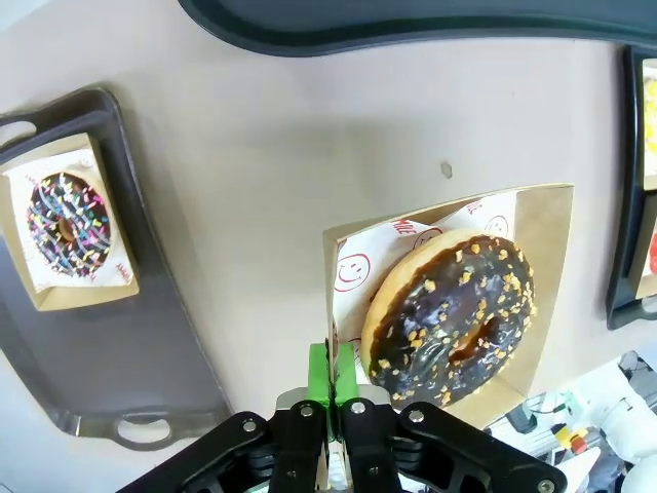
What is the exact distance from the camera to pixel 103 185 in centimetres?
25.3

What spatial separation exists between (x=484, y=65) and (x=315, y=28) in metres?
0.146

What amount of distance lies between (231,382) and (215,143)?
0.840ft

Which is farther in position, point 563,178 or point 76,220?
point 563,178

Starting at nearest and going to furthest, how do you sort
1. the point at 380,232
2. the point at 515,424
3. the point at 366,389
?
1. the point at 366,389
2. the point at 380,232
3. the point at 515,424

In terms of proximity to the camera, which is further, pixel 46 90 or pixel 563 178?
pixel 563 178

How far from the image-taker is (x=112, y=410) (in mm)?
395

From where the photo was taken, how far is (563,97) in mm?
288

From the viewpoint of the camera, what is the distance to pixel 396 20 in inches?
10.02

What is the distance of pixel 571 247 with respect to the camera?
35.8 cm

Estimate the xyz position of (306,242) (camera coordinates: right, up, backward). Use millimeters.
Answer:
(-19, 8, -328)

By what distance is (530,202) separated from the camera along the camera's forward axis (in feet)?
0.542

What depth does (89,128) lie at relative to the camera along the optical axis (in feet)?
0.861

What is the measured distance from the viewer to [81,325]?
0.339m

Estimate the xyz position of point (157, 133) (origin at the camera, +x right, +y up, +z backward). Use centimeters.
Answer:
(-14.1, 9.8, -27.5)

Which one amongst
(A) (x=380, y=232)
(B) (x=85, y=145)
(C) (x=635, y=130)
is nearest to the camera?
(A) (x=380, y=232)

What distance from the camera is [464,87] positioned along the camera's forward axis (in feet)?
0.923

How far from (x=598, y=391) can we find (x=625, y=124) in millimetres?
573

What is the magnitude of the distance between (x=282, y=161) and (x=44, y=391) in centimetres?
43.8

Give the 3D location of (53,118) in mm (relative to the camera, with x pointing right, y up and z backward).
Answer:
(-236, 114, -244)

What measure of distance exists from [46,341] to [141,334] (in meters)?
0.143

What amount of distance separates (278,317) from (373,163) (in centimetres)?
17.1

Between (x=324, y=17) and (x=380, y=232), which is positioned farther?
(x=324, y=17)
